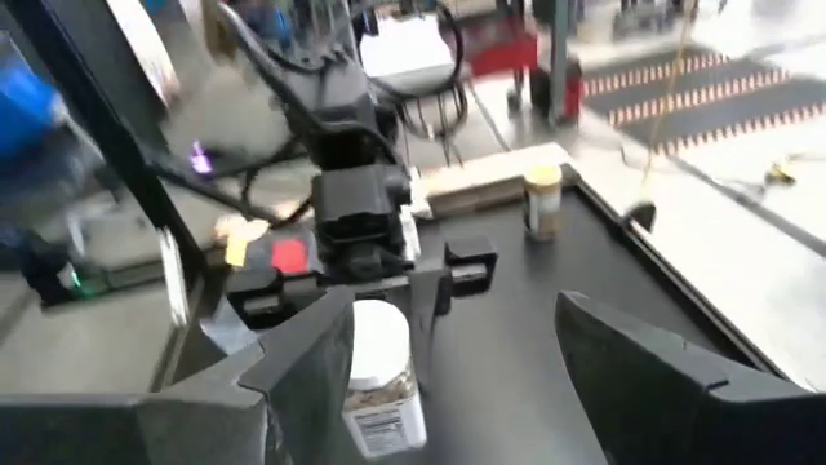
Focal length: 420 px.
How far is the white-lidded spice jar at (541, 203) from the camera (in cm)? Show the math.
Real size ≈ 12.4 cm
Edges: (540, 239), (543, 166)
Size in pixels = √((543 - 540)² + (239 - 166)²) = 73 px
Depth = focal length · real size / size in pixels = 420 · 12.4 / 73 = 71.3 cm
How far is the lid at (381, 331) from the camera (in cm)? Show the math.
Real size ≈ 4.4 cm
Edges: (378, 388), (383, 301)
Size in pixels = √((383 - 378)² + (388 - 301)²) = 87 px
Depth = focal length · real size / size in pixels = 420 · 4.4 / 87 = 21.2 cm
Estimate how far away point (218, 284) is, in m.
0.732
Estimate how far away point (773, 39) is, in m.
3.527
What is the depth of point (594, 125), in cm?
279.9
